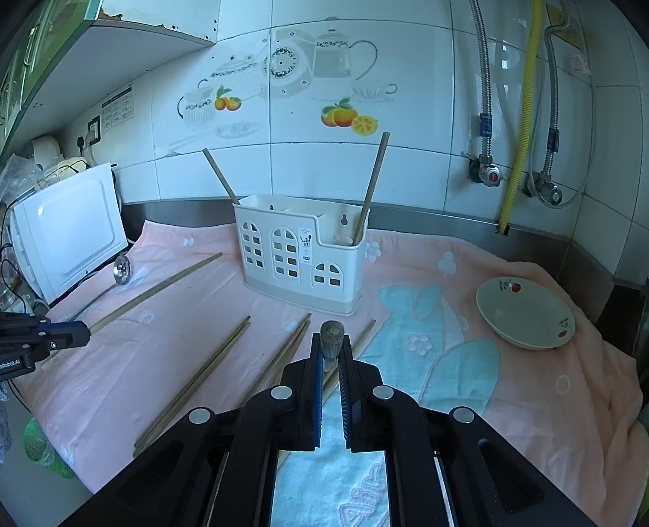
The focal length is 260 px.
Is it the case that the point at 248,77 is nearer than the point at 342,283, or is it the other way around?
the point at 342,283

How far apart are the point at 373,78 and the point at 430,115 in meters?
0.115

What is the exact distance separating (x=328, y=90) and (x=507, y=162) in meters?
0.345

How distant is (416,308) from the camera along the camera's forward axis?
381mm

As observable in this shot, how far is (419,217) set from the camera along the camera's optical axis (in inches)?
17.20

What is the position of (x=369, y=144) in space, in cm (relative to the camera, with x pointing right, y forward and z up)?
(7.8, 42.5, 20.9)

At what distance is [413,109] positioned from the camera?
1.231ft

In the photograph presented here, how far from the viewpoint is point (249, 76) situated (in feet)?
1.306

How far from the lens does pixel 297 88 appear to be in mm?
399

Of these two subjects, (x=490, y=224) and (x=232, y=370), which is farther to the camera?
(x=490, y=224)

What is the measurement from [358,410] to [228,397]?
9.08 inches

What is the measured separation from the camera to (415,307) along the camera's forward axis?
383mm

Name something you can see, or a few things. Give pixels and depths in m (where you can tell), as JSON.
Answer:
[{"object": "white appliance", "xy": [67, 229]}, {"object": "white utensil holder", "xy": [300, 252], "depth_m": 0.345}, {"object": "small flowered dish", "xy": [526, 312], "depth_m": 0.336}]

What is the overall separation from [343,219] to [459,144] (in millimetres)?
258

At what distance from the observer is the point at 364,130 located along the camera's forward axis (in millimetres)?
414

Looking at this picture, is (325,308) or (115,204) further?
(115,204)

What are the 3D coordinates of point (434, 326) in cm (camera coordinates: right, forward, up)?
(15.7, 34.4, -8.9)

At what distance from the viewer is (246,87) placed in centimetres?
41.0
